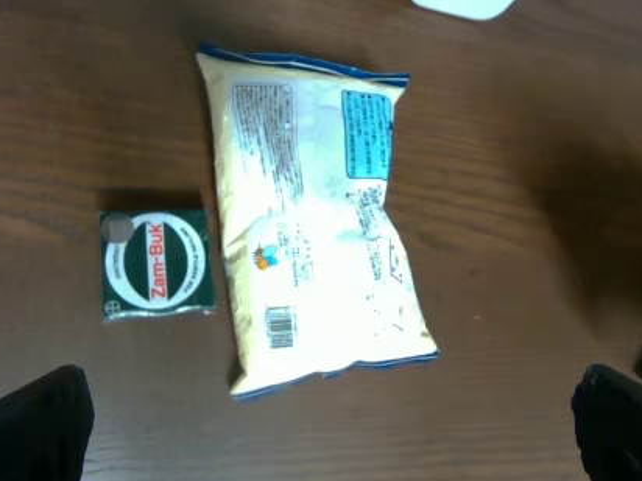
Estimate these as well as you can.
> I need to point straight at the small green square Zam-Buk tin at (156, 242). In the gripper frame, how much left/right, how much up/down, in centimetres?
Left 10.0 cm, down 7.0 cm.
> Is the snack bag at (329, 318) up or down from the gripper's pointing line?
Down.
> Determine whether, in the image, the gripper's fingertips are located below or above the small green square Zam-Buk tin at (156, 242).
Below.
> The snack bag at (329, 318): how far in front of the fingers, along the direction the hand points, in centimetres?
Approx. 17.7 cm.
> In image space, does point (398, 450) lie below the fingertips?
Yes.
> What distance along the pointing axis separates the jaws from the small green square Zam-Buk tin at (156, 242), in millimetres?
Approx. 187 mm.
